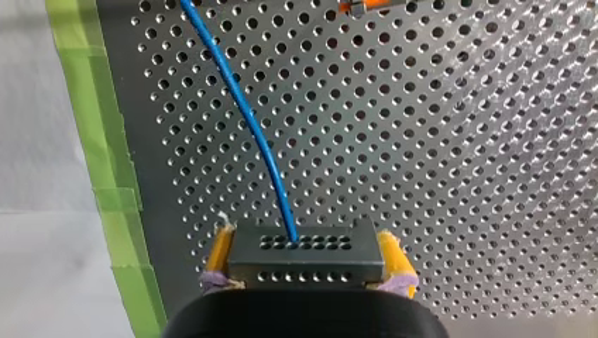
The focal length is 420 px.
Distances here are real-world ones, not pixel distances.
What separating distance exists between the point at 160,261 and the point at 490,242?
0.33 meters

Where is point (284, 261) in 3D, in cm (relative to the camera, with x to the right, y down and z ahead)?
(-0.4, 2.1, 11.0)

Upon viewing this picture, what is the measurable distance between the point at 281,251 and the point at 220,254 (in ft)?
0.06

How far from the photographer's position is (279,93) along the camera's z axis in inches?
13.80

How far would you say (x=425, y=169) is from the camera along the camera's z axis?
376mm

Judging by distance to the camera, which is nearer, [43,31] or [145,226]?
[43,31]

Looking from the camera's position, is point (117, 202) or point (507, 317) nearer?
point (117, 202)

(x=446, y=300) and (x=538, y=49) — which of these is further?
(x=446, y=300)

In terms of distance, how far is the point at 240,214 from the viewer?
40.4 centimetres

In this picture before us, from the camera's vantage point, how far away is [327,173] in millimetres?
382

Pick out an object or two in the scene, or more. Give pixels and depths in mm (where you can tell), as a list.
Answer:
- blue cable (243, 106)
- dark grey connector (306, 261): 110 mm

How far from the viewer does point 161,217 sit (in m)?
0.41

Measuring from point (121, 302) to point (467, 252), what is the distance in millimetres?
364

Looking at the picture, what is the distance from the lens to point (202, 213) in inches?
15.97

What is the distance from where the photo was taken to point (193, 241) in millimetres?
421

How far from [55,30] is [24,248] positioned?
0.24 m

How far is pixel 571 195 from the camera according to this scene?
38.1cm

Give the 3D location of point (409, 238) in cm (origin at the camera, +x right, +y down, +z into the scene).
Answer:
(10.5, 5.6, 40.9)
